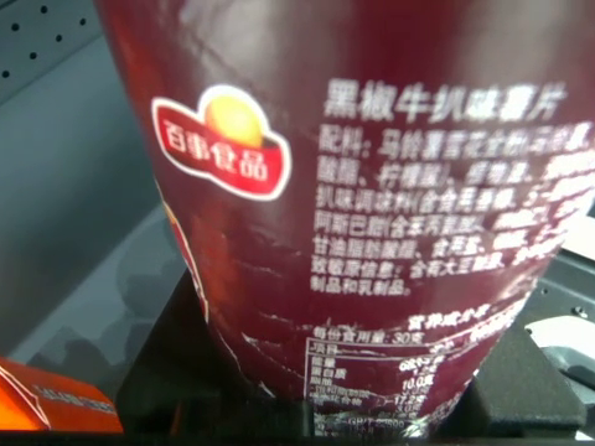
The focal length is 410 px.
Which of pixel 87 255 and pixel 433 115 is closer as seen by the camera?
pixel 433 115

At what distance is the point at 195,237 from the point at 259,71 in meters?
0.02

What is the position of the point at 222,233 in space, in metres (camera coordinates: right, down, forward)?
(-0.009, 0.001, 0.046)

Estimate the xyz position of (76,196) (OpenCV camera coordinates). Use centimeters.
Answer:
(-14.6, -1.8, 26.8)

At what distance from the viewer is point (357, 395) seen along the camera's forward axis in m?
0.06

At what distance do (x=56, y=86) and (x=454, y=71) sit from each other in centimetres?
35.8

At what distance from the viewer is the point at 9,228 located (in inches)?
9.95

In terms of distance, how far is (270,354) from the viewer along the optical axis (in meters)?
0.06

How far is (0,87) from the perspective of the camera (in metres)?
0.29

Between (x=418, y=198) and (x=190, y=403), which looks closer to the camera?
(x=418, y=198)

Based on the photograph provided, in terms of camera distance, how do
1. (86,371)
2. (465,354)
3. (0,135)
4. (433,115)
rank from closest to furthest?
(433,115)
(465,354)
(86,371)
(0,135)

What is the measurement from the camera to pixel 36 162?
27.8 cm

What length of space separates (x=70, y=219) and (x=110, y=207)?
0.03m

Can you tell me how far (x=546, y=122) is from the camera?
1.36 inches

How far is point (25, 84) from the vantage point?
1.015 ft

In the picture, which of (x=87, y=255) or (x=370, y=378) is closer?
(x=370, y=378)

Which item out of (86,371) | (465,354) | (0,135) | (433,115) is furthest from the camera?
(0,135)

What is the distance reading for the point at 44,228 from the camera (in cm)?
25.5

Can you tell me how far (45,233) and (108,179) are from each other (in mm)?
53

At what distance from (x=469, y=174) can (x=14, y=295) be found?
0.27 m

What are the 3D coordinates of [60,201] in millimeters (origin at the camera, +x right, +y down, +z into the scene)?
(-156, -14, 265)

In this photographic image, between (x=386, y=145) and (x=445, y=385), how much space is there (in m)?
0.04

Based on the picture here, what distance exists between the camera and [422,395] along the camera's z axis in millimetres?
61
